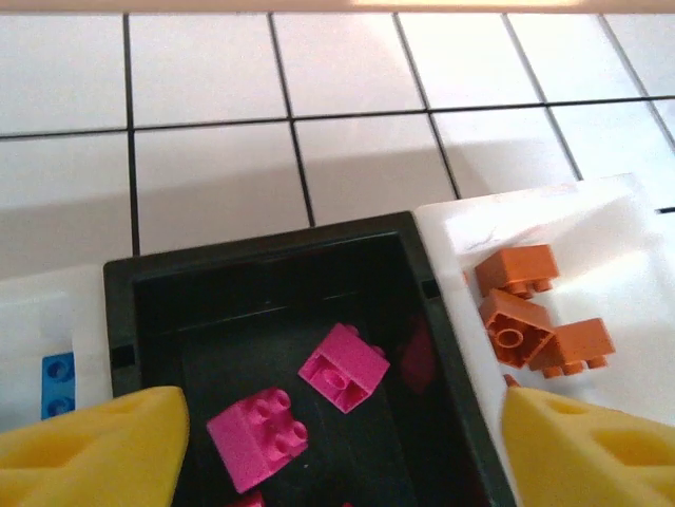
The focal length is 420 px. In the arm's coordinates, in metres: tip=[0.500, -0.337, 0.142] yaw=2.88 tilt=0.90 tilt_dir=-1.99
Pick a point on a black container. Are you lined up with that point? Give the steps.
Black container: at (264, 269)
Where the gripper would land if it went straight down: (293, 424)
Gap right in the picture ≈ -0.020 m
Gap up in the picture ≈ 0.054 m
Picture right, in the arm's axes = (cos(yaw), sin(yaw)) = (cos(2.88), sin(2.88)) = (-0.966, 0.259)
Picture up, in the arm's axes = (-sin(yaw), cos(yaw)) = (-0.259, -0.966)
Move = gap right * picture right + gap up * picture up = -0.020 * (-0.966, 0.259) + 0.054 * (-0.259, -0.966) = (0.005, -0.057) m
Target = tip + move = (0.500, -0.337) + (0.005, -0.057) = (0.505, -0.394) m
Distance to move = sqrt(0.005^2 + (-0.057)^2) = 0.057 m
Lined up (within 0.02 m)? 0.057 >= 0.02, so no
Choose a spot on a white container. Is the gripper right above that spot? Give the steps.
White container: at (42, 317)
Where the gripper would land if it went straight down: (293, 424)
Gap right in the picture ≈ -0.094 m
Gap up in the picture ≈ 0.031 m
Picture right, in the arm's axes = (cos(yaw), sin(yaw)) = (cos(2.88), sin(2.88)) = (-0.966, 0.259)
Picture up, in the arm's axes = (-sin(yaw), cos(yaw)) = (-0.259, -0.966)
Move = gap right * picture right + gap up * picture up = -0.094 * (-0.966, 0.259) + 0.031 * (-0.259, -0.966) = (0.083, -0.054) m
Target = tip + move = (0.500, -0.337) + (0.083, -0.054) = (0.583, -0.391) m
Distance to move = sqrt(0.083^2 + (-0.054)^2) = 0.099 m
Lined up (within 0.02 m)? 0.099 >= 0.02, so no
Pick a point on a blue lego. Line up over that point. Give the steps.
Blue lego: at (58, 386)
Where the gripper would land if it went straight down: (293, 424)
Gap right in the picture ≈ -0.102 m
Gap up in the picture ≈ 0.013 m
Picture right, in the arm's axes = (cos(yaw), sin(yaw)) = (cos(2.88), sin(2.88)) = (-0.966, 0.259)
Picture up, in the arm's axes = (-sin(yaw), cos(yaw)) = (-0.259, -0.966)
Move = gap right * picture right + gap up * picture up = -0.102 * (-0.966, 0.259) + 0.013 * (-0.259, -0.966) = (0.095, -0.039) m
Target = tip + move = (0.500, -0.337) + (0.095, -0.039) = (0.595, -0.376) m
Distance to move = sqrt(0.095^2 + (-0.039)^2) = 0.103 m
Lined up before the move (within 0.02 m)? 0.103 >= 0.02, so no
